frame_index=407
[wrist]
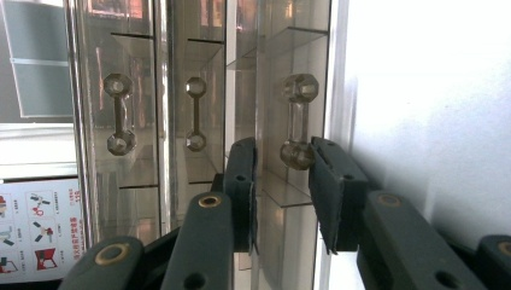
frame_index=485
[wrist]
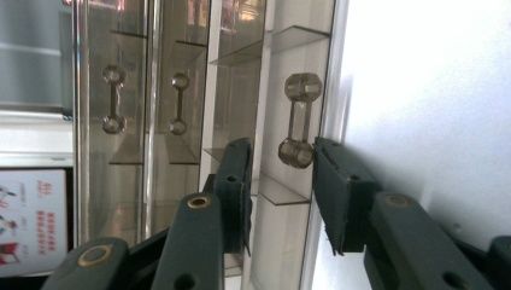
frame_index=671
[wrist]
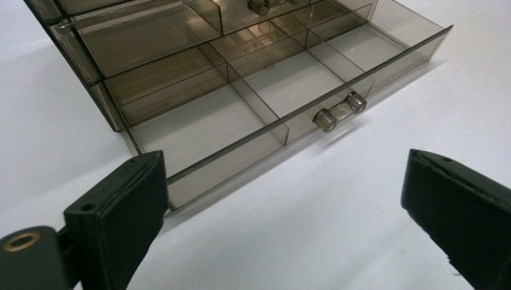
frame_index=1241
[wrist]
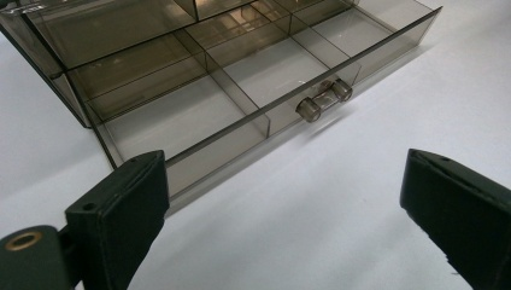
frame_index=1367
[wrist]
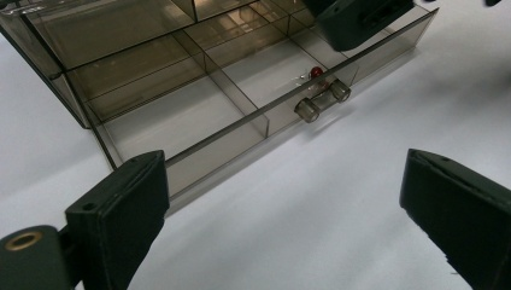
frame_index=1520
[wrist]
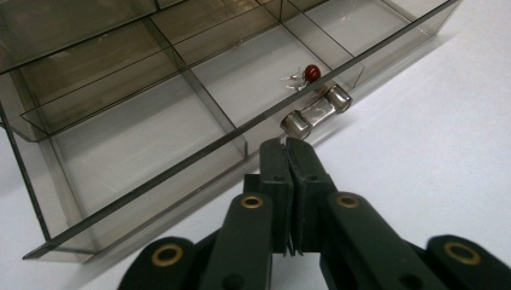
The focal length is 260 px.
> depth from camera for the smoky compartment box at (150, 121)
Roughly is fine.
about 13 centimeters
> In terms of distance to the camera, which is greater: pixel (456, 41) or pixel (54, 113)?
pixel (456, 41)
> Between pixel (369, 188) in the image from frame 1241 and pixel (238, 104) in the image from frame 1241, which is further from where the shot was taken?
pixel (238, 104) in the image from frame 1241
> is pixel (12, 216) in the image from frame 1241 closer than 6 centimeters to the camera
no
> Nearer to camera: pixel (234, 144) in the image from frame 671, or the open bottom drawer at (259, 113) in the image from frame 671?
pixel (234, 144) in the image from frame 671
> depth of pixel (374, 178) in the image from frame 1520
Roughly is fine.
about 12 centimeters
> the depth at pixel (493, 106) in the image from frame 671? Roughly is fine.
about 18 centimeters
